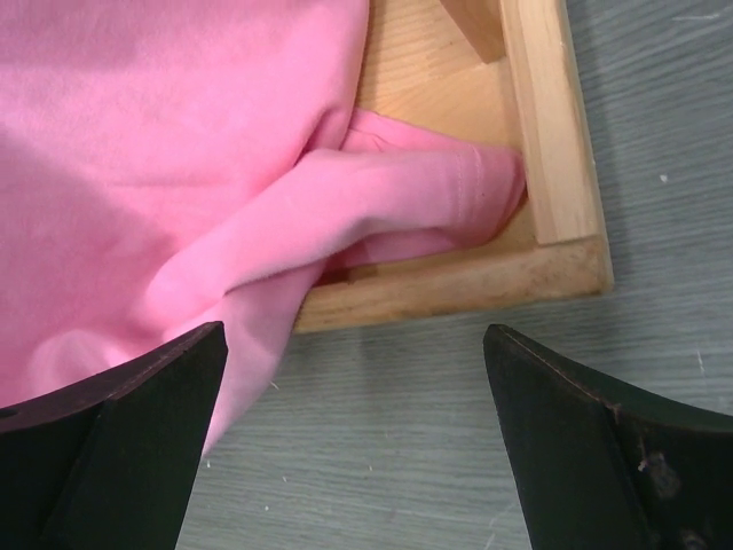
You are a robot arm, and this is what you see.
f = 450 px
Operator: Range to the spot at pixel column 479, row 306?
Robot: 134 mm
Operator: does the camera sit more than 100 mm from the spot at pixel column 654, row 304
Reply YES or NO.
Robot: YES
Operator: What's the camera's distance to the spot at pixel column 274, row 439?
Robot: 245 mm
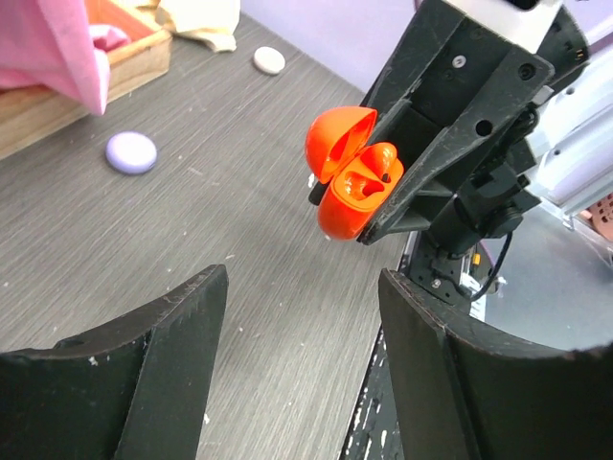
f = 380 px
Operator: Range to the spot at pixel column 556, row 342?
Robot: 502 mm
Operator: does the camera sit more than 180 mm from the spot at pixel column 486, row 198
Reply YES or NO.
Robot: YES
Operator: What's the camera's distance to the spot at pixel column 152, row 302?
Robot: 103 mm
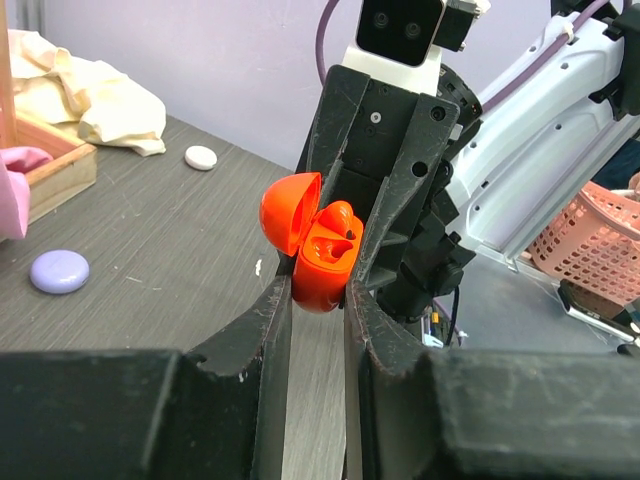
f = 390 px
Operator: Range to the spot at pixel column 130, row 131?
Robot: 568 mm
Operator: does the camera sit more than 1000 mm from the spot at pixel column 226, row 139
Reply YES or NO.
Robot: NO
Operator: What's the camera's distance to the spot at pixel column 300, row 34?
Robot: 647 mm
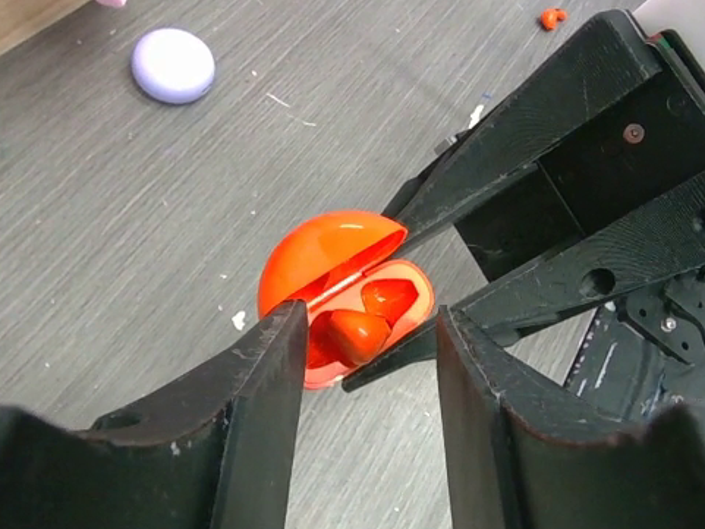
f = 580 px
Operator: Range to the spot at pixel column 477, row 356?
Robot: 104 mm
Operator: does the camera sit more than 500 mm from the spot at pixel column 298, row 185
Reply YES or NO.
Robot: NO
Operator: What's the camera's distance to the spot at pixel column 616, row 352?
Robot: 393 mm
